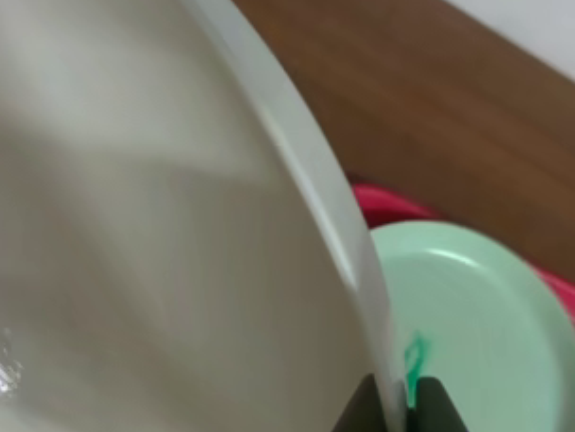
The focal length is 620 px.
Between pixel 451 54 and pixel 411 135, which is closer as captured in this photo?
pixel 411 135

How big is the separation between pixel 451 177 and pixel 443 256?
6.8 cm

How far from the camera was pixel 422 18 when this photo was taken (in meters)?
0.473

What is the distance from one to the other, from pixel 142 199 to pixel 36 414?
0.064 metres

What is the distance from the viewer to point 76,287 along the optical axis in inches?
5.12

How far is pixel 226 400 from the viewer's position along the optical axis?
120 millimetres

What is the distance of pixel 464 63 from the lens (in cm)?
46.3

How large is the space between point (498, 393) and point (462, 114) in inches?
7.92

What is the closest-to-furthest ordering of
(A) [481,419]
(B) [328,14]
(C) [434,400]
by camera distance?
(C) [434,400]
(A) [481,419]
(B) [328,14]

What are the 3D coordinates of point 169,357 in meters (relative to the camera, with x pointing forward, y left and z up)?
(0.124, 0.022, -0.027)

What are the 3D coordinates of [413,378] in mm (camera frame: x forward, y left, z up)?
(334, -69, -88)

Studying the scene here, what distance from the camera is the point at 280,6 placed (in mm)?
438

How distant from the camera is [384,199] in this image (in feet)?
1.220

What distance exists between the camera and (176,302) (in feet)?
0.386

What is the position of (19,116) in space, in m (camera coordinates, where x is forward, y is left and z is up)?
(0.119, 0.047, 0.018)

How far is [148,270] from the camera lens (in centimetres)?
11.9

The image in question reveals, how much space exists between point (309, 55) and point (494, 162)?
6.00 inches

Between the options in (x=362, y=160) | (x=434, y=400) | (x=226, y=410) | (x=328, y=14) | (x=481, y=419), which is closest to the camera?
(x=434, y=400)

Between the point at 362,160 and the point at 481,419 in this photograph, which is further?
the point at 362,160

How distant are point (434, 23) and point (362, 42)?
7.4cm

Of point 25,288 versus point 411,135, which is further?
point 411,135

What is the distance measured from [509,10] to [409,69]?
0.110 meters

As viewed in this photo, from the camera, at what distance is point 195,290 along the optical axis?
0.114 meters
